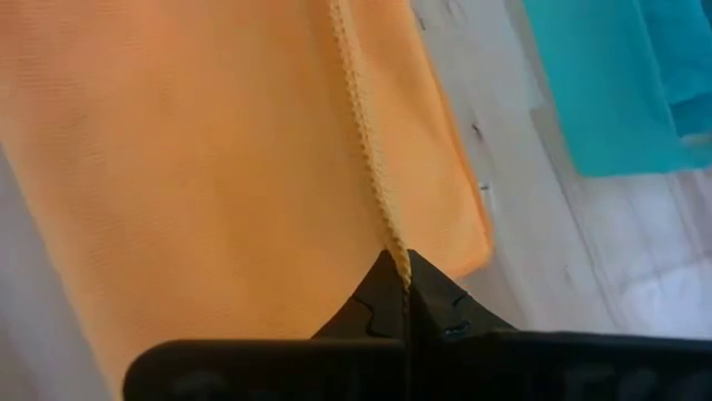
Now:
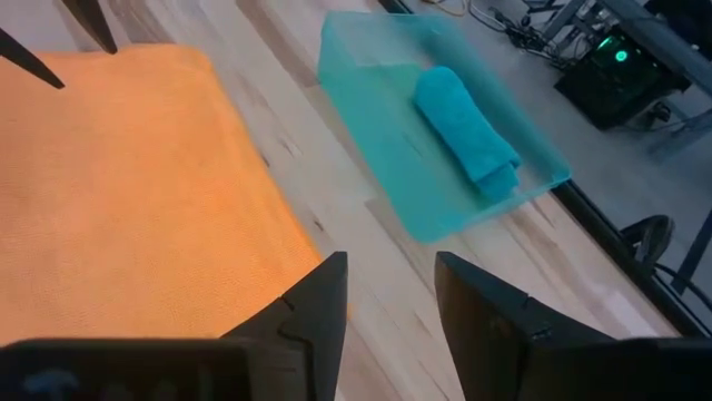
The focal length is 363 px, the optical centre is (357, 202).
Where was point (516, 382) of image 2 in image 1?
on the gripper
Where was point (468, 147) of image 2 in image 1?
[671, 55]
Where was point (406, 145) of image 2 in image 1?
[642, 40]
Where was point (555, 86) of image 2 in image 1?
out of view
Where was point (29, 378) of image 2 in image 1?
on the gripper
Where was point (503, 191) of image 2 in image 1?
[697, 127]
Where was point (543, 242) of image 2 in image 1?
[698, 196]
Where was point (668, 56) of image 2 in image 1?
out of view
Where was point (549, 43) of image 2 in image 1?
out of view
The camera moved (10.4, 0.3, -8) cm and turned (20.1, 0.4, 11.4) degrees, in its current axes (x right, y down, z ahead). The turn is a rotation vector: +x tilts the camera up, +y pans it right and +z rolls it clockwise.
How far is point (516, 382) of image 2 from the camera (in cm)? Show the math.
Same point in image 1: it moves with the camera, so can't triangulate
Estimated depth ≈ 6.2 cm
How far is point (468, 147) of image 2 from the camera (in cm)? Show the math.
Same point in image 1: (671, 55)
Lens distortion: small
With the camera's turn undone = (671, 55) rotated by (-20.1, -0.4, -11.4) degrees = (617, 138)
Shift in x = 617 − 468 = 149 px
Pixels from centre = 617 − 357 = 260 px
Depth = (focal length × move right − pixels from centre × move ahead) ÷ shift = (363 × 10.4 − 260 × (-8)) ÷ 149 = (3775.2 − (-2080)) ÷ 149 = 5855.2 ÷ 149 = 39.3 cm
